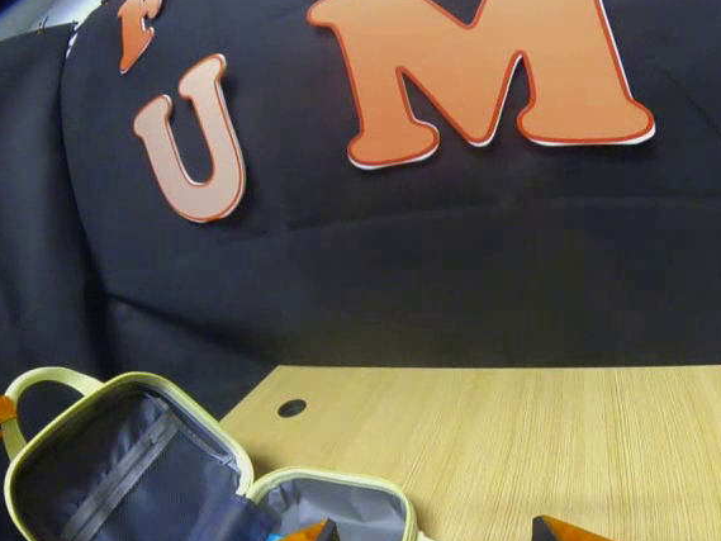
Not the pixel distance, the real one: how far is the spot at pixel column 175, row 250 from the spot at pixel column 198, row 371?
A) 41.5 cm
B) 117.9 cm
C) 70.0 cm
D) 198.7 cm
A) 41.5 cm
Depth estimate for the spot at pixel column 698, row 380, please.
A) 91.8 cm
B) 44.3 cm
B) 44.3 cm
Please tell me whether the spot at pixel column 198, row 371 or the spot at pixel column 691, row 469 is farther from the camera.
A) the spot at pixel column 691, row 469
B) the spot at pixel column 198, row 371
B) the spot at pixel column 198, row 371
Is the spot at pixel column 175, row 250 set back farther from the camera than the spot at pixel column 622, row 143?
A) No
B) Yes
B) Yes
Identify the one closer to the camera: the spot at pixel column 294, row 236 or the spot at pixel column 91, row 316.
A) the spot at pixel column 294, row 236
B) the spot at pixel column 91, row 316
A) the spot at pixel column 294, row 236
